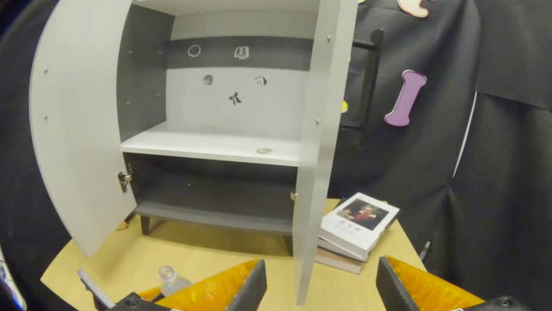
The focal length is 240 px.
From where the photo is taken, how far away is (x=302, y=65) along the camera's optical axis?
0.61 m

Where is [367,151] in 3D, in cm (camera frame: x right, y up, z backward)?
(41.3, 2.3, -101.0)

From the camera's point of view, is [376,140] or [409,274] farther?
[376,140]

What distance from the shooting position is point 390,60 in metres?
0.85

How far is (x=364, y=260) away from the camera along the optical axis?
1.784ft

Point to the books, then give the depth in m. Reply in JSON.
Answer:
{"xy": [360, 225], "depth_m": 0.613}

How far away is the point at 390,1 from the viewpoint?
746mm

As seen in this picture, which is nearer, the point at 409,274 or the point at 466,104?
the point at 409,274

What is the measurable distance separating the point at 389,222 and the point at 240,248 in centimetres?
46.3

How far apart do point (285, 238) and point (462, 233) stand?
87.0 cm

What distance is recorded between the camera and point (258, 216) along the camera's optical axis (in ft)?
2.07

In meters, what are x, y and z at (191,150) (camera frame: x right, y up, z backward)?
(-0.184, 0.015, -0.488)

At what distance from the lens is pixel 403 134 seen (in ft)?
3.11

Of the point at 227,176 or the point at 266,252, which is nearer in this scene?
the point at 266,252

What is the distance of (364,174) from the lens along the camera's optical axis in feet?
3.46

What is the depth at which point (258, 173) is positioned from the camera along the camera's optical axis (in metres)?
0.81

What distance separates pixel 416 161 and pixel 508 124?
1.645 feet

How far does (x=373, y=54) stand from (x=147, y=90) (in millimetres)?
597
